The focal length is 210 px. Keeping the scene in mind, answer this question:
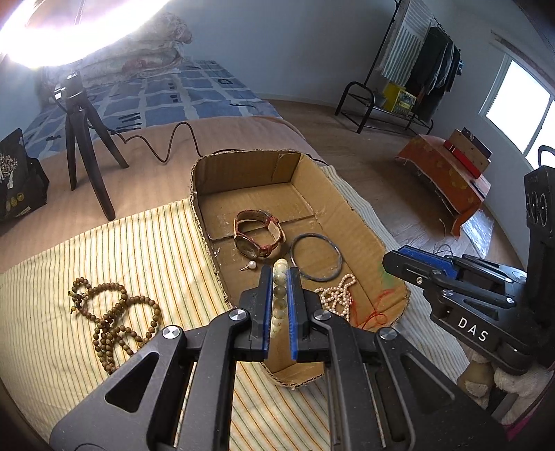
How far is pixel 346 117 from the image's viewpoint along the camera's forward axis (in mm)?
1775

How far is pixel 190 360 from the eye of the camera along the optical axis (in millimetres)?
64

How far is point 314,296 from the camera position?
0.312 feet

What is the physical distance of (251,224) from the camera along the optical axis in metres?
0.269

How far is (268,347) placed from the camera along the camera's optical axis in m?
0.069

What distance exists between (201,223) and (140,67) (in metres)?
0.961

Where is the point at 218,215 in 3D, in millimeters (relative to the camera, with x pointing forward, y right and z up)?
(268, -77, 4)

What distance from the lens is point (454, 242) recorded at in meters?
0.981

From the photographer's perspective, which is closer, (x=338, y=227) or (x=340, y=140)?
(x=338, y=227)

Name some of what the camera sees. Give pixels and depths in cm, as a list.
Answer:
- cardboard box [243, 173]: 29.5 cm

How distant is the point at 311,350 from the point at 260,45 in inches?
67.71

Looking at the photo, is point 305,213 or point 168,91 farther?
point 168,91

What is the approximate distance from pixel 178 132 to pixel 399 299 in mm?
478

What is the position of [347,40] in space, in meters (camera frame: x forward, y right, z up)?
(1.319, 0.616, 1.568)

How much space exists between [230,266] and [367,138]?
168.8 centimetres

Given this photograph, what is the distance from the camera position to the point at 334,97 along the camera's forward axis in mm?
1817

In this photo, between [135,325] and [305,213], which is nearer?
[135,325]

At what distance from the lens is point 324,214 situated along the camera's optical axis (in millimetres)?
298
